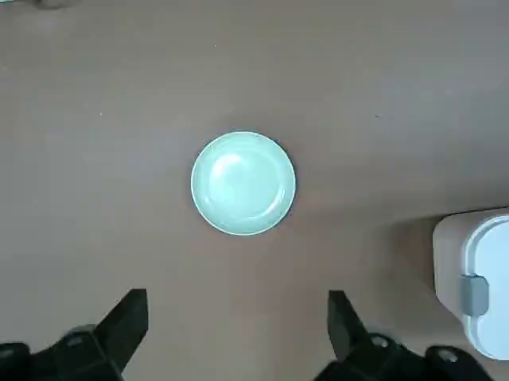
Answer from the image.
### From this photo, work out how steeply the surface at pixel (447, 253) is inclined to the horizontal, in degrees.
approx. 80 degrees

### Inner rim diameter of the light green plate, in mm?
approx. 180 mm

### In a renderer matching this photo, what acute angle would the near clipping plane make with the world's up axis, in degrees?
approx. 84 degrees

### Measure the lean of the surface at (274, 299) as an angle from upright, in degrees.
approx. 90 degrees

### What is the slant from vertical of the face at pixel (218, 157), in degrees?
approx. 80 degrees

